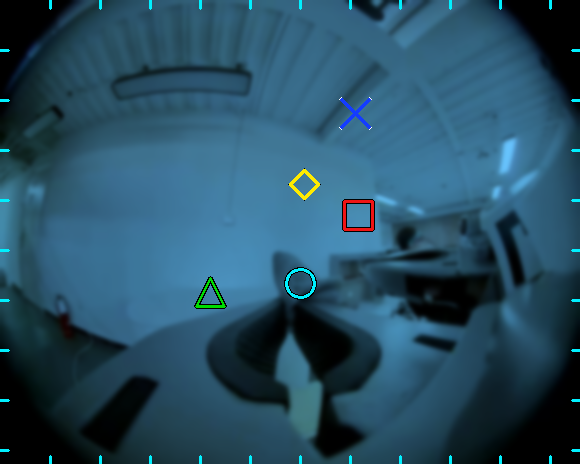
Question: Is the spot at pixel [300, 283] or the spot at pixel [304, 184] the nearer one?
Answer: the spot at pixel [300, 283]

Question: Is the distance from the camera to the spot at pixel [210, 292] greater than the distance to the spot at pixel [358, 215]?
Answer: no

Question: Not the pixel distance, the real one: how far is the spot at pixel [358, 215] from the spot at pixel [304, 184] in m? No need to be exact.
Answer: 0.8 m

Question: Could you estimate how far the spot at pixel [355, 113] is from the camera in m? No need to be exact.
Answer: 1.0 m

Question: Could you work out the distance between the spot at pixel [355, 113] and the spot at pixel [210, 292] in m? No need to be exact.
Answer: 2.0 m

